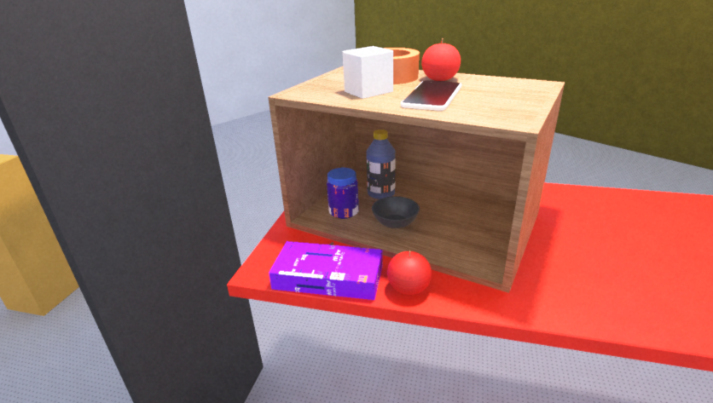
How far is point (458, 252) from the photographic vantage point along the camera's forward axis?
79.0cm

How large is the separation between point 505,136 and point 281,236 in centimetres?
49.1

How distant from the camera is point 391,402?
1.558 metres

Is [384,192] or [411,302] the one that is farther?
[384,192]

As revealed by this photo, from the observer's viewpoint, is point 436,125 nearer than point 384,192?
Yes

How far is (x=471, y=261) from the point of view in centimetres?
76.7

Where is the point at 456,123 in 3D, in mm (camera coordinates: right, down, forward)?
(146, -113, 622)

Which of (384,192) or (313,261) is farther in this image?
(384,192)

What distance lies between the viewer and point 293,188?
2.907 ft

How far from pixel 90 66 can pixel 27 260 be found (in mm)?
1553

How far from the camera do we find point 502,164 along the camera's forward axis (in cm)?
91.4

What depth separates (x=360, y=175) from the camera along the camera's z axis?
1.083 meters

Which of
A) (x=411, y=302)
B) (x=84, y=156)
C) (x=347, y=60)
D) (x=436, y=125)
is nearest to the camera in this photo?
(x=436, y=125)

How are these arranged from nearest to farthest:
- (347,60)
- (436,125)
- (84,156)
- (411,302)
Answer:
(436,125), (411,302), (347,60), (84,156)

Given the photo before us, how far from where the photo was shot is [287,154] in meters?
0.843

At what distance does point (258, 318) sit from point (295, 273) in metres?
1.347

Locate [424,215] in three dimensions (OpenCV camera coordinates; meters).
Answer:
(0.144, 0.029, 0.908)

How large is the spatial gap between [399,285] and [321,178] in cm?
37.5

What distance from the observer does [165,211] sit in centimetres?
105.7

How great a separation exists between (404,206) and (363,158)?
23.6cm

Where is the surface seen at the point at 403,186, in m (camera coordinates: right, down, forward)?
(0.114, -0.037, 1.026)

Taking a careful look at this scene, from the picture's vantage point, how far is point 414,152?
1009 mm

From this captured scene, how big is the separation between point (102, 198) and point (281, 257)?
41.2 centimetres
